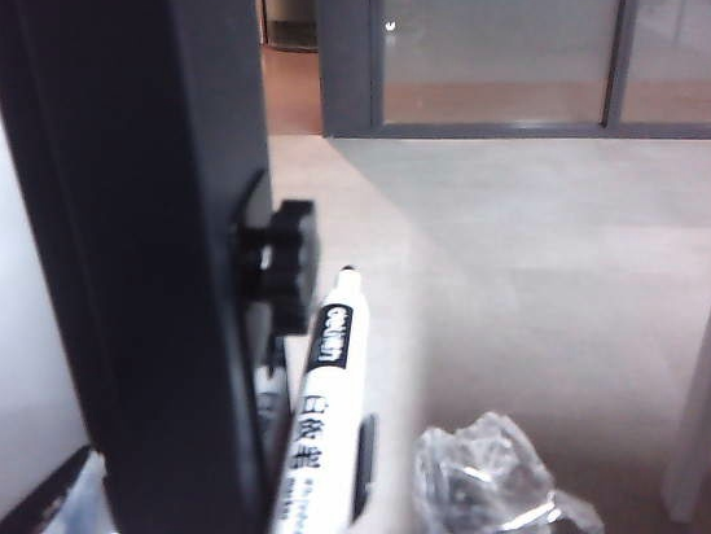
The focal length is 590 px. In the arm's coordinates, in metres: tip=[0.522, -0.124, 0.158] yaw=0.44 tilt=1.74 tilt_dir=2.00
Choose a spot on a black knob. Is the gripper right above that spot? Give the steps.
Black knob: at (280, 252)
Where the gripper would land: (260, 450)
Offset right in the image ≈ 0.004 m
Offset up in the image ≈ 0.011 m
Image right, in the arm's axes = (cos(yaw), sin(yaw)) = (cos(0.44), sin(0.44)) = (0.905, 0.426)
Image up, in the arm's axes = (-sin(yaw), cos(yaw)) = (-0.426, 0.905)
Move = offset right * image right + offset up * image up = 0.004 * (0.905, 0.426) + 0.011 * (-0.426, 0.905) = (-0.001, 0.012) m
Target = tip + move = (0.522, -0.124) + (-0.001, 0.012) = (0.521, -0.112) m
Distance to move = sqrt((-0.001)^2 + 0.012^2) = 0.012 m
Lined up (within 0.02 m)? 0.012 < 0.02, so yes
